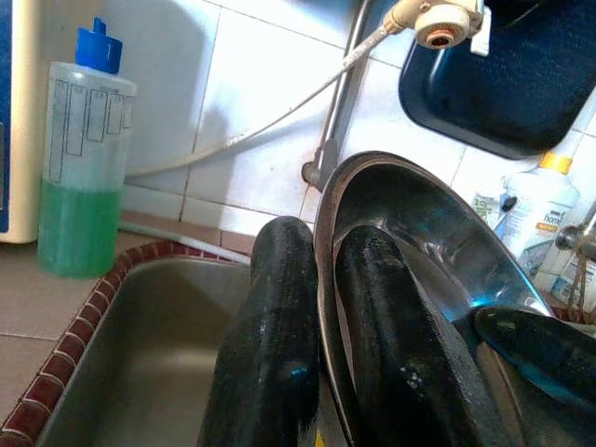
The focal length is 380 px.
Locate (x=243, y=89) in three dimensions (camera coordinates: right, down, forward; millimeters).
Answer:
(-73, -168, 469)

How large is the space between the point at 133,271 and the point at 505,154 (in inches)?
21.32

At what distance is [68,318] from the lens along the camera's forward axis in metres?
0.273

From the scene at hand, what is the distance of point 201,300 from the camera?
1.472ft

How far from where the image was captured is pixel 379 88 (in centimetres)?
50.5

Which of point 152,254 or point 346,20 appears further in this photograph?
point 346,20

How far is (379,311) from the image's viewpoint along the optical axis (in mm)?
66

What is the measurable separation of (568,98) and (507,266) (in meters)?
0.442

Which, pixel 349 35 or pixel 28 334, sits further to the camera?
pixel 349 35

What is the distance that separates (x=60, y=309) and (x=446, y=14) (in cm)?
37.1

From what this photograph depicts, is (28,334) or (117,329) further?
(117,329)

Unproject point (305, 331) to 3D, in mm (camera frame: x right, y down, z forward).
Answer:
(1, 18, 61)

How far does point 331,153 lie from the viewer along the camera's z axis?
0.450 m

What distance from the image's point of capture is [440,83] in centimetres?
47.2

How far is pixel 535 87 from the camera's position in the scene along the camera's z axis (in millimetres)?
496

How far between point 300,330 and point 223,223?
0.473 metres

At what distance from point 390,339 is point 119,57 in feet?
1.040

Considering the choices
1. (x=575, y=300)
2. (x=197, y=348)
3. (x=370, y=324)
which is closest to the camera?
(x=370, y=324)

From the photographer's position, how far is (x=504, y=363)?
6.80 inches

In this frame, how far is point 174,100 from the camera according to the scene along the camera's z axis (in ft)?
1.500

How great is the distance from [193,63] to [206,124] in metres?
0.072

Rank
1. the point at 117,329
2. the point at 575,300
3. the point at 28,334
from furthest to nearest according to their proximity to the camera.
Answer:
the point at 575,300 > the point at 117,329 > the point at 28,334

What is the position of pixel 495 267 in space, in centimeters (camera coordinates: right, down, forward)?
(10.8, 2.5, 20.8)
